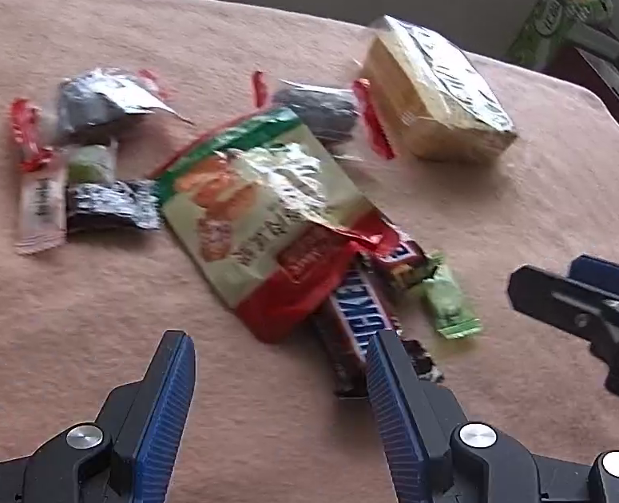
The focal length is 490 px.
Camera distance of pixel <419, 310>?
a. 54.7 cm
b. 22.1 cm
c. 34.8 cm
b.
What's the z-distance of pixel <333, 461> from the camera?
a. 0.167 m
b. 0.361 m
a.
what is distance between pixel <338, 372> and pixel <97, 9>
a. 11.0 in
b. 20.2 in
a.
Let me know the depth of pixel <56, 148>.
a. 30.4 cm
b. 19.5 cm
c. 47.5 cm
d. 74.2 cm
b.
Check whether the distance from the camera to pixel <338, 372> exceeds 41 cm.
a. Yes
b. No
b.
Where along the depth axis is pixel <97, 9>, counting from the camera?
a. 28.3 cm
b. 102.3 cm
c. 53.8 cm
a.
